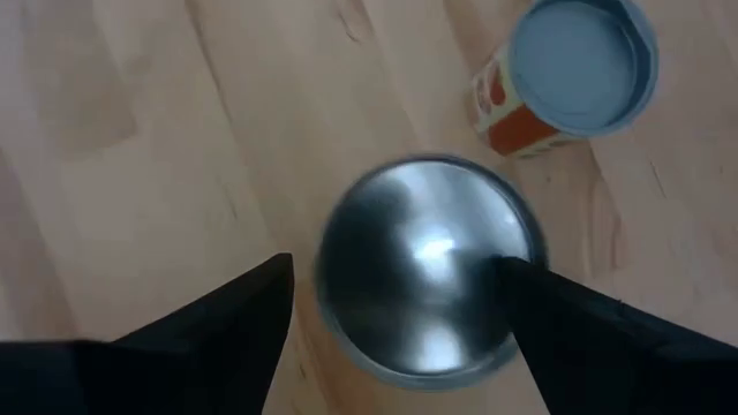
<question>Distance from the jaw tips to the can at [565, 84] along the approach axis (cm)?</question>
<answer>~7.2 cm</answer>
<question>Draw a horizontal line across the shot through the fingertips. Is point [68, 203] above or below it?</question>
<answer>Above</answer>
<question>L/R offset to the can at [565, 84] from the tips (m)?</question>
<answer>Right 0.073 m</answer>
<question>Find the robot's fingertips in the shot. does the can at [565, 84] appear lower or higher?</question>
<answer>Higher</answer>
